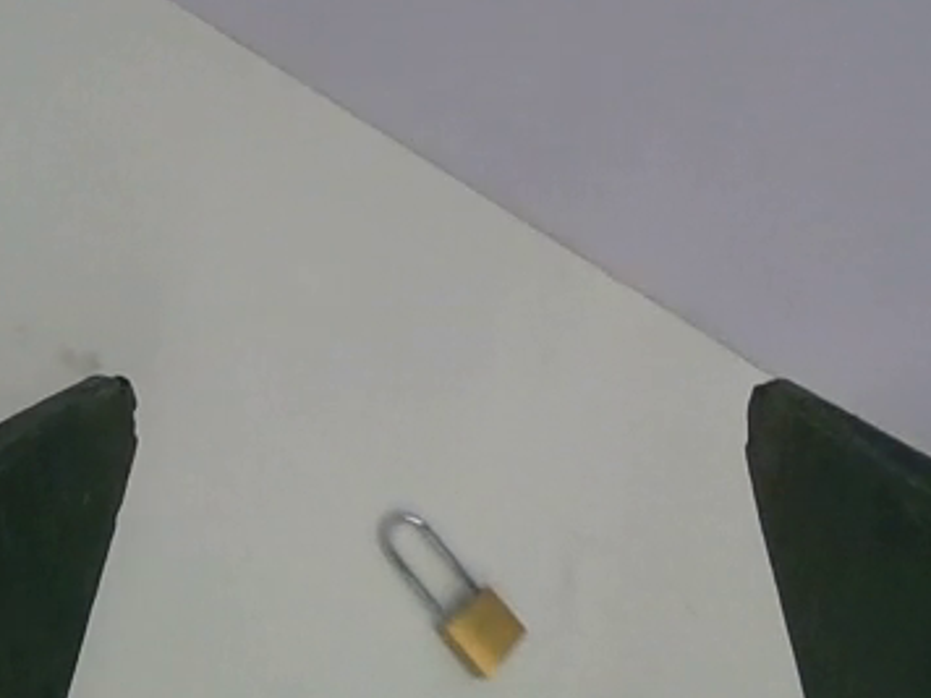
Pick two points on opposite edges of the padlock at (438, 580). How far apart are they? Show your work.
True size ≈ 7.5 cm
Opposite edges: (384, 519), (505, 656)
Apparent size = √((505 − 384)² + (656 − 519)²) = 183 px
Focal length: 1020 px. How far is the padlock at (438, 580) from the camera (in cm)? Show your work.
Depth = focal length × true size ÷ apparent size = 1020 × 7.5 ÷ 183 = 41.8 cm
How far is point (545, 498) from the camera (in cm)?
48.6
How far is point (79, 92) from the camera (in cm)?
45.7
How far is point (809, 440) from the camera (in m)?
0.128
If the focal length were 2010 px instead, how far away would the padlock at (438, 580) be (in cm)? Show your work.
Depth = focal length × true size ÷ apparent size = 2010 × 7.5 ÷ 183 = 82.4 cm
